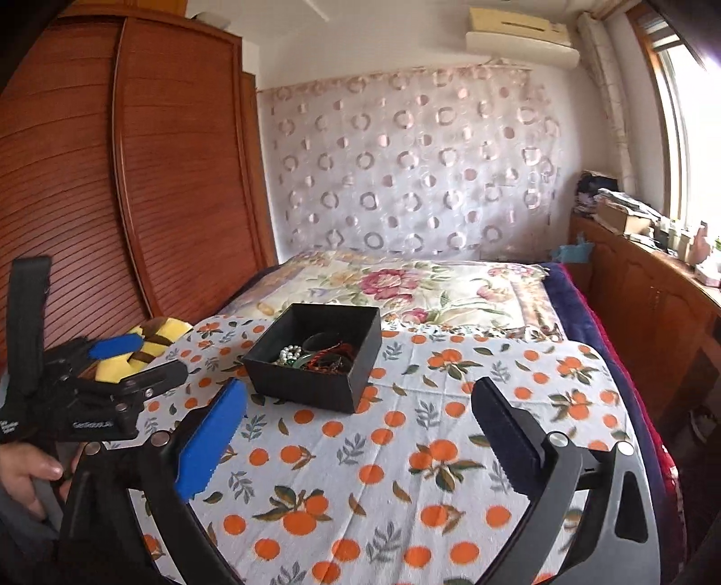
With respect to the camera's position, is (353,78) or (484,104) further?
(353,78)

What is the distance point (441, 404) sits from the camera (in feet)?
0.875

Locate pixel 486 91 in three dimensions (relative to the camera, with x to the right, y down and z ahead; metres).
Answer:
(0.909, -1.524, 1.390)

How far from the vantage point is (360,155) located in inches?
74.65

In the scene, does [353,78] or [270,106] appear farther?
[270,106]

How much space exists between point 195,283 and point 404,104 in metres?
1.810

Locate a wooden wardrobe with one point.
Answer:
[112, 179]

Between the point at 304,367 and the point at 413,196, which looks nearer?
the point at 304,367

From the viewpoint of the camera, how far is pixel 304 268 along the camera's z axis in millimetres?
1376

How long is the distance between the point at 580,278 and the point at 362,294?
4.677 ft

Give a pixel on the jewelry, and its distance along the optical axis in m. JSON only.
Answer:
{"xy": [315, 355], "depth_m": 0.323}

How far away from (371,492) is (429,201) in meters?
2.039

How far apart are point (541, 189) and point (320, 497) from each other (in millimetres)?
2207

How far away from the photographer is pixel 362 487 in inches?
7.68

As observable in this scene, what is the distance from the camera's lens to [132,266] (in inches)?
28.05

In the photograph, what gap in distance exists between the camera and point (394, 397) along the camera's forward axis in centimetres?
28.6

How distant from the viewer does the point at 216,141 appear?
98.1 centimetres

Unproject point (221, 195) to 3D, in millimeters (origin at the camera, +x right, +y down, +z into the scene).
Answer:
(-630, -497, 1087)

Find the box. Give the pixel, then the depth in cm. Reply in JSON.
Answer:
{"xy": [311, 378], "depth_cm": 25.7}

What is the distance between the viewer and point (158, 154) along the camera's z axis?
0.705 meters
